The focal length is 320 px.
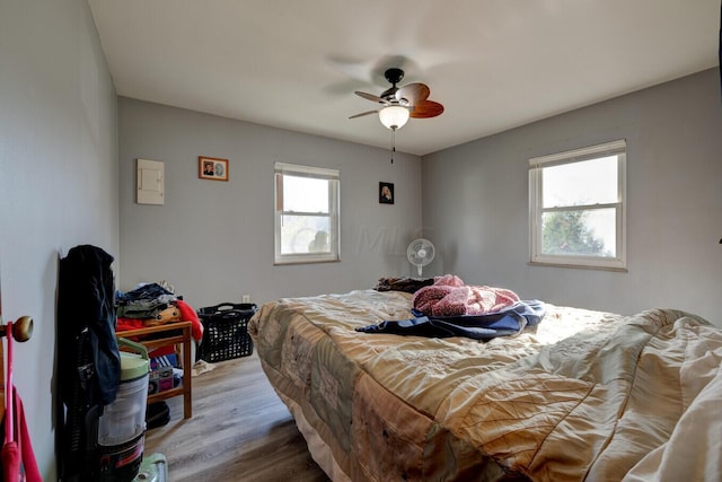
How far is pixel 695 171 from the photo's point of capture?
2.46 m

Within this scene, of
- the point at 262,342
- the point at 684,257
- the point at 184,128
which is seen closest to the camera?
the point at 262,342

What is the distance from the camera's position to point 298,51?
2164 millimetres

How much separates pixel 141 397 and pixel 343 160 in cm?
327

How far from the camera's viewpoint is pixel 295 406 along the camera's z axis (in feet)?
5.33

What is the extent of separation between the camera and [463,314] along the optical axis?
1.61m

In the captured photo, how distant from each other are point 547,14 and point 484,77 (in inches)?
28.0

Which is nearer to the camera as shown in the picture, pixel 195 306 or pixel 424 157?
pixel 195 306

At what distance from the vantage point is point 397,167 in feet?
15.3

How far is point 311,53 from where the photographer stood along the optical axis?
2191 mm

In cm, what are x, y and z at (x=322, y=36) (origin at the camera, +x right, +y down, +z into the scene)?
(-24, -129, 201)

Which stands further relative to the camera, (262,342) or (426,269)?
(426,269)

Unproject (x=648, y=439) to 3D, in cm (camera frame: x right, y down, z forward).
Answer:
(56, 39, 62)

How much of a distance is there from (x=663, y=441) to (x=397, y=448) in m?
0.59

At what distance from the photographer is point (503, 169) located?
377 cm

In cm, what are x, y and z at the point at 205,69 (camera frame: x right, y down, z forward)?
(-117, -129, 240)

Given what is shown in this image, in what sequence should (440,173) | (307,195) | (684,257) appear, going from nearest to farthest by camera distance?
(684,257)
(307,195)
(440,173)

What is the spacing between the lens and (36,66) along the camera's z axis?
1.02 m

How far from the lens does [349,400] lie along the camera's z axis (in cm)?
113

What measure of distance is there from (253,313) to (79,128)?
6.30 feet

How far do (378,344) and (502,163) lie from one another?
10.7 ft

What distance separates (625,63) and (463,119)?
4.46ft

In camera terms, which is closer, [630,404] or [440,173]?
[630,404]
